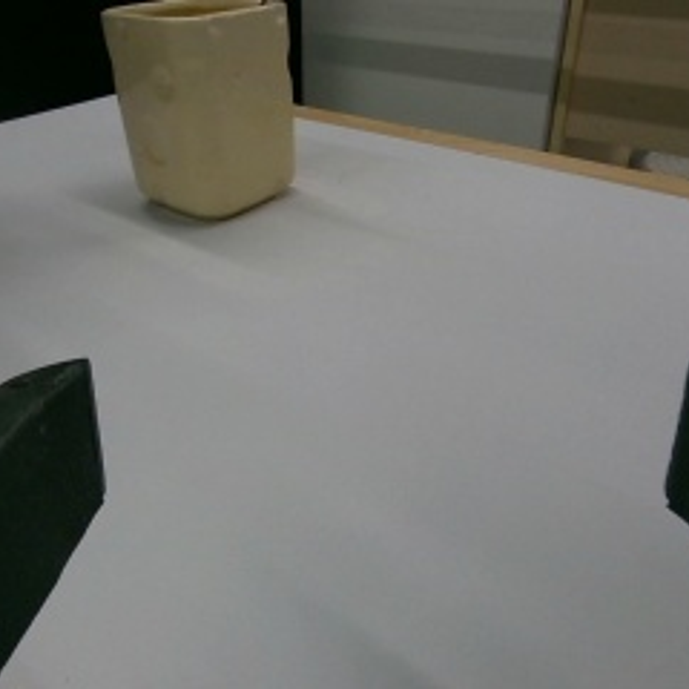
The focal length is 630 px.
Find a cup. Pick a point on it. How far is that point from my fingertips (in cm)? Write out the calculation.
Where the fingertips would meet: pixel (378, 380), depth ≈ 11.2 cm
Cup: pixel (196, 50), depth ≈ 31.0 cm
Forward = object depth - fingertip depth = 31.0 - 11.2 = 19.8 cm
Right of the fingertips ≈ -7.5 cm
Down from the fingertips ≈ -15.3 cm
Distance = sqrt(forward^2 + right^2 + down^2) = sqrt(19.8^2 + (-7.5)^2 + (-15.3)^2) = 26.1 cm
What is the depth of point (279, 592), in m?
0.16
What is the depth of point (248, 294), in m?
0.30
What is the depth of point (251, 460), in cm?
20.5
